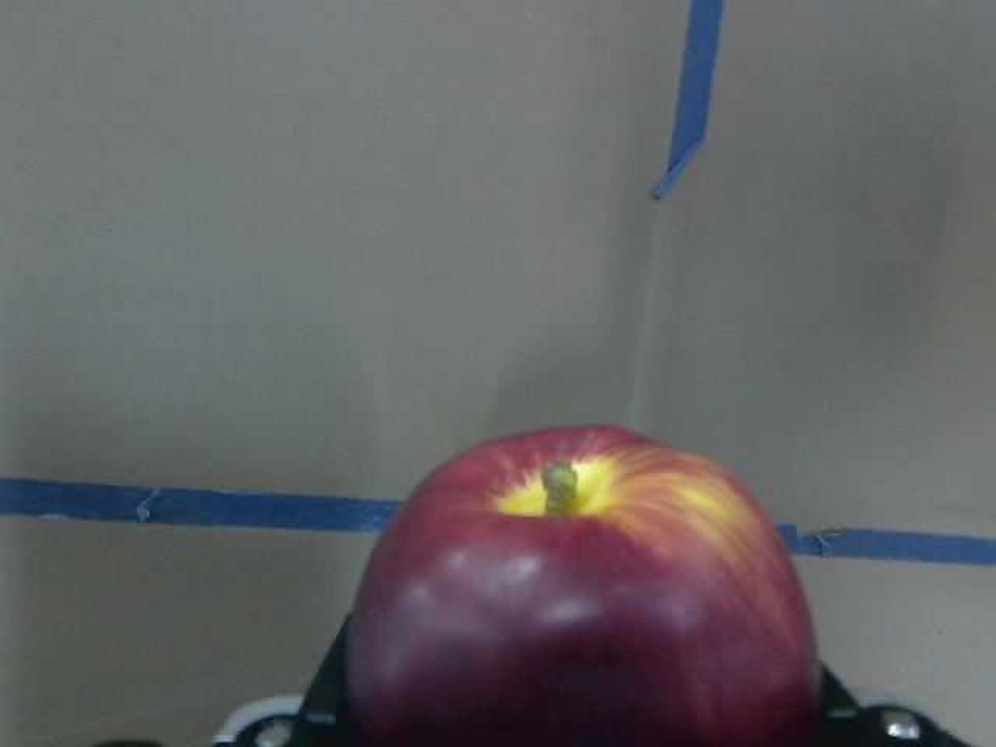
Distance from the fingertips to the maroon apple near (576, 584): 1.7 inches.
